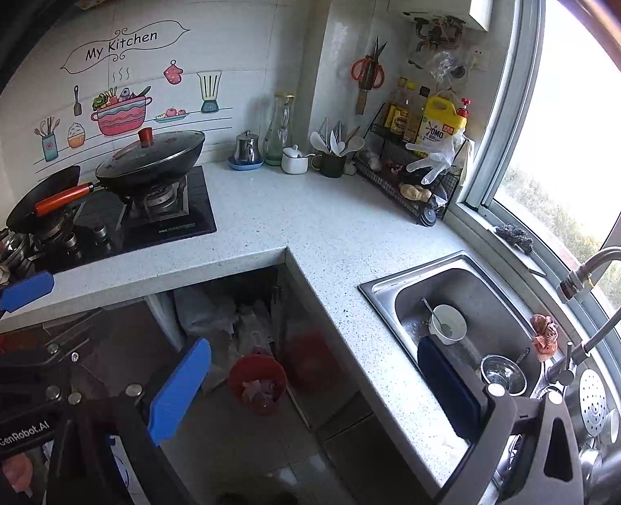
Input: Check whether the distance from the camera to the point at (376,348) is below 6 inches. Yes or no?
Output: no
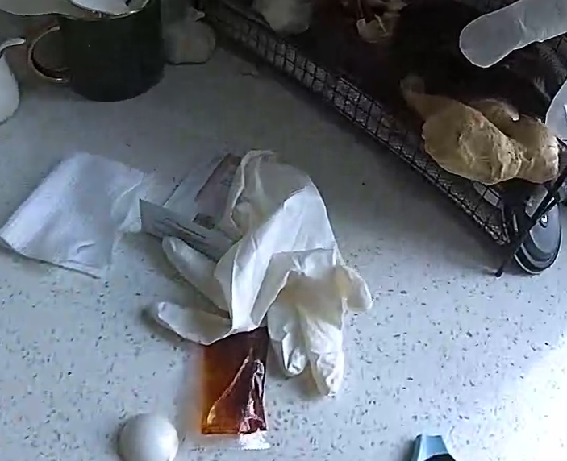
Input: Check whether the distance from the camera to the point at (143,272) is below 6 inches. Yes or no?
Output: no
